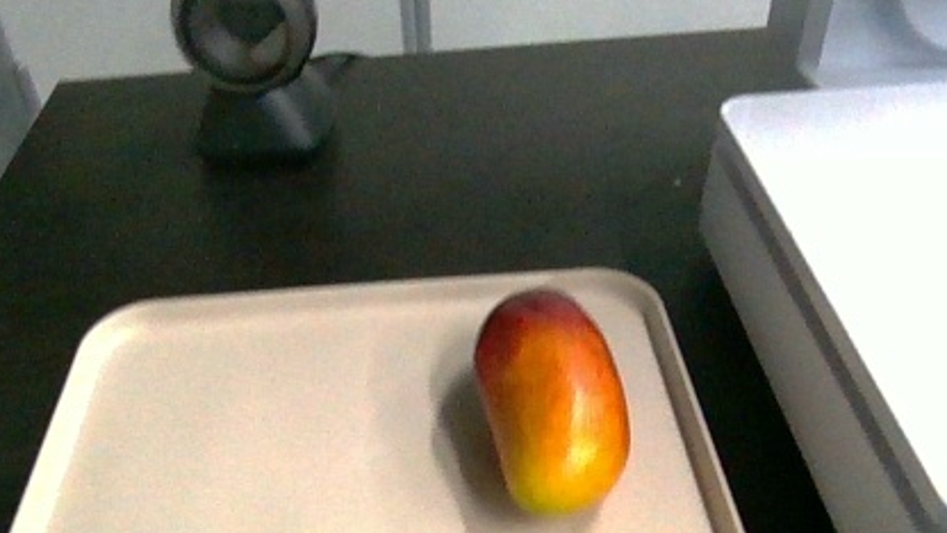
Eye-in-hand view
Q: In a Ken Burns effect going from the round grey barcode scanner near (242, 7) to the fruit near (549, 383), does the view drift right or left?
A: right
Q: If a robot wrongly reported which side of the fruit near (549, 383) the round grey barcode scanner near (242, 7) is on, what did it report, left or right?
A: right
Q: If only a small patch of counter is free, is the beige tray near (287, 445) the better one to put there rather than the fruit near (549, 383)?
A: no
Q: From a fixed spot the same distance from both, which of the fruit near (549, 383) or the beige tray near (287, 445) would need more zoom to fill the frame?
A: the fruit
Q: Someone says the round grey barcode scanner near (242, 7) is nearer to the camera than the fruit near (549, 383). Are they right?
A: no
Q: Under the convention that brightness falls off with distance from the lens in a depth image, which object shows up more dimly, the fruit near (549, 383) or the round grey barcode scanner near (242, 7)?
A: the round grey barcode scanner
